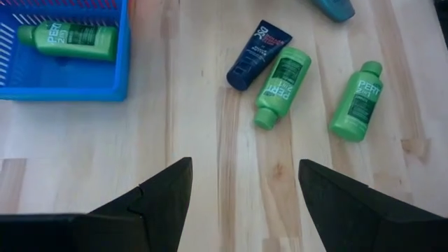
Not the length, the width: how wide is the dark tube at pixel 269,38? 3.3 cm
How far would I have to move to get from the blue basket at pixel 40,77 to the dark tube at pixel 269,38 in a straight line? 26.7 cm
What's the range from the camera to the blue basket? 25.2 cm
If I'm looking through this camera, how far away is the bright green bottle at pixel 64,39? 23.9 cm
